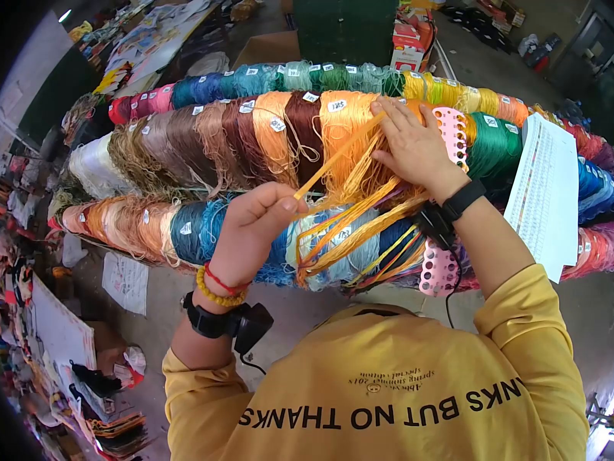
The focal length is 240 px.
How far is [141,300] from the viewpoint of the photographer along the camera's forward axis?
1.408 m

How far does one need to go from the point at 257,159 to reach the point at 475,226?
36.1cm

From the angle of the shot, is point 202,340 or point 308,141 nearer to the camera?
point 202,340

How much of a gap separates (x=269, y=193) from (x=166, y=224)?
25.7 cm

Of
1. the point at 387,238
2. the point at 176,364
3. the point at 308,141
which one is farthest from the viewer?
the point at 308,141

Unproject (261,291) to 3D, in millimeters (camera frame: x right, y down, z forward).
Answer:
(-288, 376, 1413)

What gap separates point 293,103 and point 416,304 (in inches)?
53.91

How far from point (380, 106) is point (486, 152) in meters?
0.206

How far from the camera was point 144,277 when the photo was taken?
57.03 inches

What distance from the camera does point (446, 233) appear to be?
0.877 ft

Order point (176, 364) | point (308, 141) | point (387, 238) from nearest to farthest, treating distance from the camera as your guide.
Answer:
1. point (176, 364)
2. point (387, 238)
3. point (308, 141)

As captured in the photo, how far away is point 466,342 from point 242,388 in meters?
0.285

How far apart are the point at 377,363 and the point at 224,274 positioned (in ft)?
0.577

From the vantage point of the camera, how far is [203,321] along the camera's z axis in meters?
0.227

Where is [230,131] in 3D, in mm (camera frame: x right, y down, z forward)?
(-132, -167, 362)

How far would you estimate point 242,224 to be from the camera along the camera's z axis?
199 mm

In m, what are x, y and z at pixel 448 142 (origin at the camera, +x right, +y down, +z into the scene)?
(0.214, -0.137, 0.298)

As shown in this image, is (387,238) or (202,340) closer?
(202,340)

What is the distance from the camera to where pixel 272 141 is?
0.366 metres

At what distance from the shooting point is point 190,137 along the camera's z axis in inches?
14.39

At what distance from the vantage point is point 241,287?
24.4 centimetres

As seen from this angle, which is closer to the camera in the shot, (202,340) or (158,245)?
(202,340)

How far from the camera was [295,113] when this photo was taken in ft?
1.070
